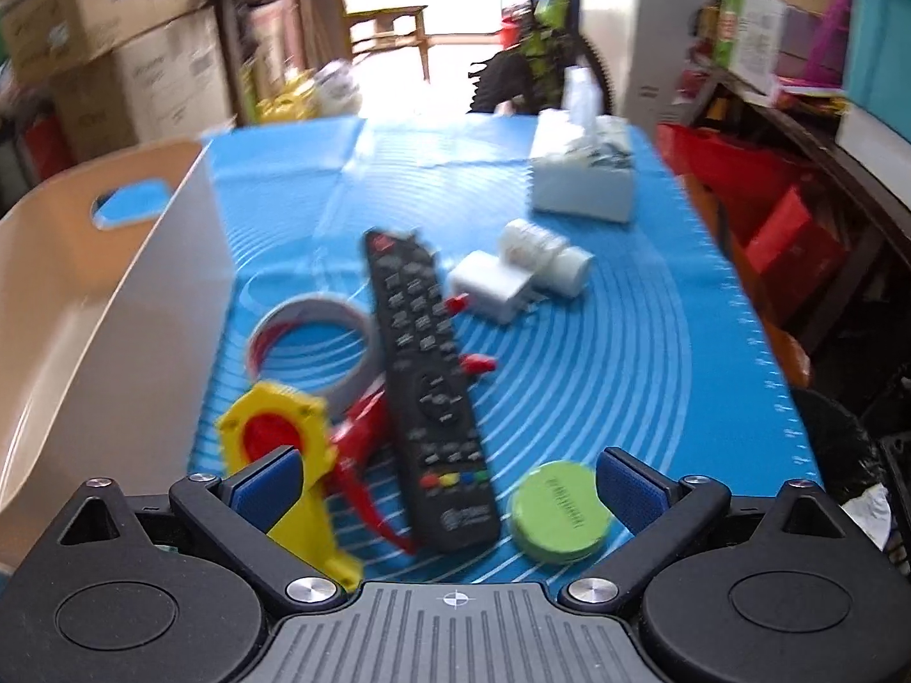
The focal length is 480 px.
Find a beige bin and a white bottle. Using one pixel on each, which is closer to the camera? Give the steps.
Beige bin: at (100, 327), depth: about 14.9 cm
White bottle: at (559, 266), depth: about 30.2 cm
Comparison: 14.9 < 30.2
Closer to the camera: beige bin
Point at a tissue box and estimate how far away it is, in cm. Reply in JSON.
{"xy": [573, 183], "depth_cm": 36.7}
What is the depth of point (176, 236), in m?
0.217
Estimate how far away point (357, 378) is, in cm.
25.5
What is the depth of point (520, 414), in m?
0.258
